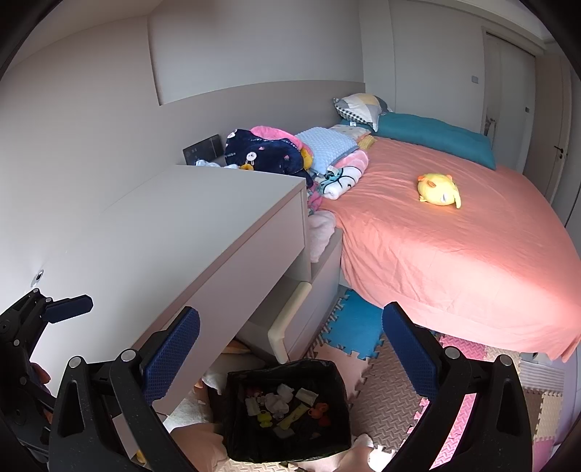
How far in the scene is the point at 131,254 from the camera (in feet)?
1.015

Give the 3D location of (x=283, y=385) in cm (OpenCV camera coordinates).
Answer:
(-2.8, 53.6, 72.7)

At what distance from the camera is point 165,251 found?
1.008 ft

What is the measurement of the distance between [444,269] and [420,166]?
0.767 meters

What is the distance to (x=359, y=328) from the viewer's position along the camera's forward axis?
948mm

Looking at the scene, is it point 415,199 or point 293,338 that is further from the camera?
point 415,199

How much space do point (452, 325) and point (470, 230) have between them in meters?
0.412

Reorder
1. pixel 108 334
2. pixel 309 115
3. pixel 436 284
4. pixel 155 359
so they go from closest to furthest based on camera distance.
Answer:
pixel 155 359
pixel 108 334
pixel 436 284
pixel 309 115

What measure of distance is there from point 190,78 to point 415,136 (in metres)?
1.647

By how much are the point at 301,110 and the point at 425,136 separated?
102.9 centimetres

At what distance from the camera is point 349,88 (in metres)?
1.736

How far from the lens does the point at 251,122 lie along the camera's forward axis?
2.942 feet

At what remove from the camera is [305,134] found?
1.044 meters

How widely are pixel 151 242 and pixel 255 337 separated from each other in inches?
17.29

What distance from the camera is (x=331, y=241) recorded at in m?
0.792

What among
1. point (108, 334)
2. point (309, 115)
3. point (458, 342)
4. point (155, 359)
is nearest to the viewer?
point (155, 359)

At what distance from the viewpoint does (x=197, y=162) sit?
721mm

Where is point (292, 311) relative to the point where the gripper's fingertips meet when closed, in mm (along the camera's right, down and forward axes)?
(4, 144, 456)

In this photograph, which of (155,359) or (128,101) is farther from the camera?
(128,101)

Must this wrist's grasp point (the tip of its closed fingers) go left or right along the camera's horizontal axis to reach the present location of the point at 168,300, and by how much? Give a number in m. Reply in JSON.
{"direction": "left", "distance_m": 0.150}

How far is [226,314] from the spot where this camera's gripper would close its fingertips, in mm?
248

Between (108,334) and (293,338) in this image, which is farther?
(293,338)

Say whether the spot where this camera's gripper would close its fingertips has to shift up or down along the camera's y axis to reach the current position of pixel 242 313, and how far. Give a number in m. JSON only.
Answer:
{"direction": "down", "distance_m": 0.088}

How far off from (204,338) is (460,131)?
2136 mm

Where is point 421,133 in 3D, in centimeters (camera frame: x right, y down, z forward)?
(104.7, -89.1, 141.2)

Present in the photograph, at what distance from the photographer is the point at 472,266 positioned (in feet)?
1.918

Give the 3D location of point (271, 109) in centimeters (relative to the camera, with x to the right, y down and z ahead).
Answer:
(-10.0, -67.9, 97.4)
